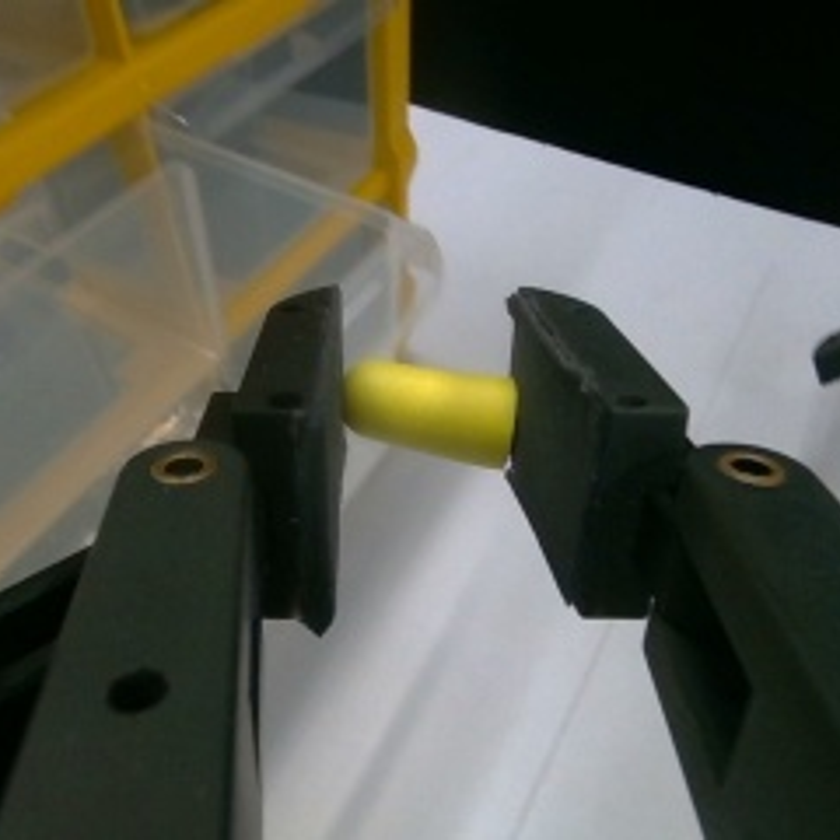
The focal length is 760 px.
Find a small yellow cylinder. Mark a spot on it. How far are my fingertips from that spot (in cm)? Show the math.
Where the fingertips would meet: at (408, 387), depth ≈ 10.8 cm
Small yellow cylinder: at (432, 411), depth ≈ 9.6 cm
Ahead = object depth − fingertip depth = 9.6 − 10.8 = -1.2 cm
Right of the fingertips ≈ 0.2 cm
Down from the fingertips ≈ 0.3 cm
Straight-line distance = √(ahead² + right² + down²) = √((-1.2)² + 0.2² + 0.3²) = 1.3 cm
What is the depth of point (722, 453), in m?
0.080
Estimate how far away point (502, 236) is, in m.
0.490
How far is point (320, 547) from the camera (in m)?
0.089
